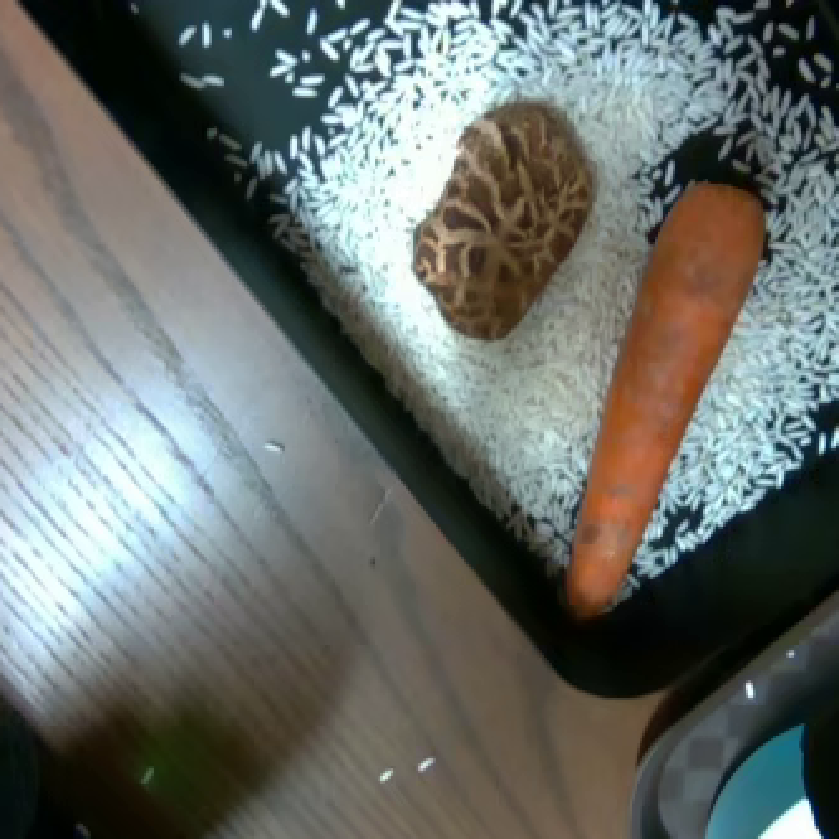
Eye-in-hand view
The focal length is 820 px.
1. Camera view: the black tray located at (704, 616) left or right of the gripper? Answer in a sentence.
With the gripper as reference, the black tray located at (704, 616) sits to the right.
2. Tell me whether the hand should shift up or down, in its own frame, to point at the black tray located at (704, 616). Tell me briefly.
Shift down.
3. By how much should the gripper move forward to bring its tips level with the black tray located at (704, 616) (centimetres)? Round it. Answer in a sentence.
To be level with the black tray located at (704, 616), the gripper must still advance 13 cm.
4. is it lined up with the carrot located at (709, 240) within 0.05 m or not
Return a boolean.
false
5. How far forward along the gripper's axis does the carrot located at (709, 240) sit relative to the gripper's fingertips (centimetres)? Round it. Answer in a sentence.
Along the gripper's pointing direction, the carrot located at (709, 240) lies ahead of the fingertips by 15 cm.
